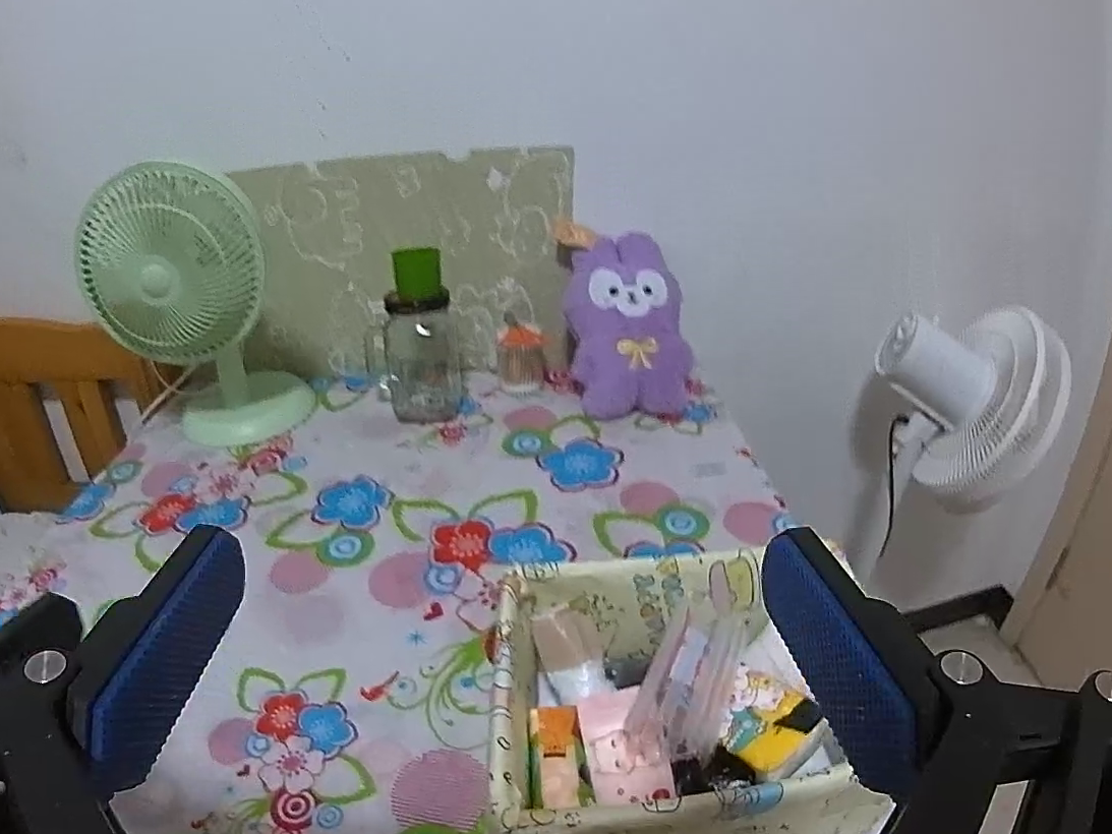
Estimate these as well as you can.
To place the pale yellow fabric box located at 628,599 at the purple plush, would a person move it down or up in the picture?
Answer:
up
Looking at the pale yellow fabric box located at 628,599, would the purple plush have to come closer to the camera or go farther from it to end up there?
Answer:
closer
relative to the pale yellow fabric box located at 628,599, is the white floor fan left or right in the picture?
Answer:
right
